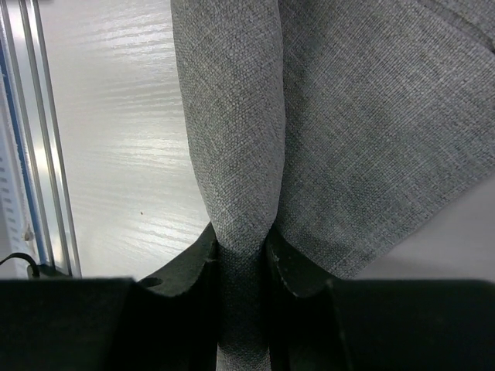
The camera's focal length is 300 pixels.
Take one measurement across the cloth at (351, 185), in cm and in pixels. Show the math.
Physical size ≈ 9.5 cm
Edge pixels: (199, 185), (471, 185)
Apparent size = 471 - 199 = 272 px
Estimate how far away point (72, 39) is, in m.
0.203
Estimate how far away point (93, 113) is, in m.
0.208
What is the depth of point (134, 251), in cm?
21.7
